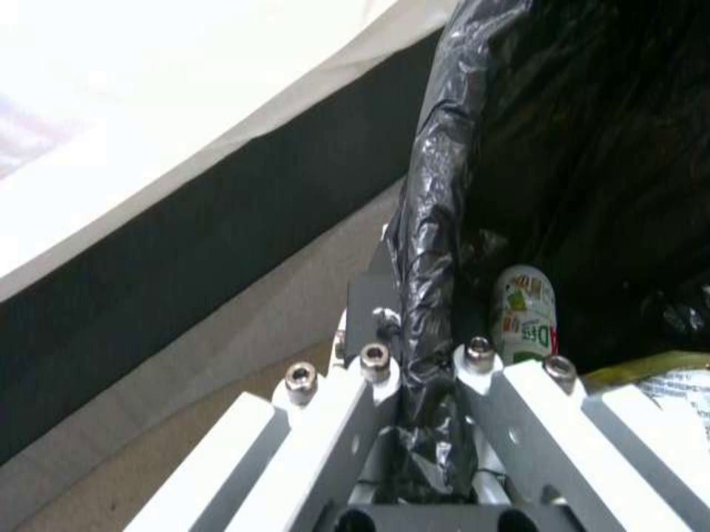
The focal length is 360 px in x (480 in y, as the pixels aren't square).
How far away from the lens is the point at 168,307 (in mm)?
334

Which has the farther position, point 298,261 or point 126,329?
point 298,261

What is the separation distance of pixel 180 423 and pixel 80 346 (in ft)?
0.649

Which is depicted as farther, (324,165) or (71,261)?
(324,165)

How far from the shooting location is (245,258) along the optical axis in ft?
1.182

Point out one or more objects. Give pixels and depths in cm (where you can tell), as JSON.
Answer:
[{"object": "green-and-white label", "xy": [526, 309]}, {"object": "trash bin", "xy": [432, 222]}, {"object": "white bed sheet", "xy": [149, 103], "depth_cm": 22.3}]

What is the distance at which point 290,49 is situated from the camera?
25.3cm

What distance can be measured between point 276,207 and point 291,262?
0.228 ft

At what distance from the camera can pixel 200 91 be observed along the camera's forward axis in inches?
9.22

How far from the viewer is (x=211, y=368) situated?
1.451 feet

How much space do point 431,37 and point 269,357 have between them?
34.5 cm

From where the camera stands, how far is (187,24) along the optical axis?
0.707 feet

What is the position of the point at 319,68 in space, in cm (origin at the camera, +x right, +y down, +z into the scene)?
(-2.7, -11.6, 27.7)

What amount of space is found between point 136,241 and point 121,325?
2.78 inches

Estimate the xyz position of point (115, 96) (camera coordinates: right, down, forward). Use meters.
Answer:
(-0.142, -0.077, 0.213)

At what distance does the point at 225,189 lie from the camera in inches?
11.98

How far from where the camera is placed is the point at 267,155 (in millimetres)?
311

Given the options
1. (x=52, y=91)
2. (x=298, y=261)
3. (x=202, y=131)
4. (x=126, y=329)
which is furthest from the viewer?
(x=298, y=261)
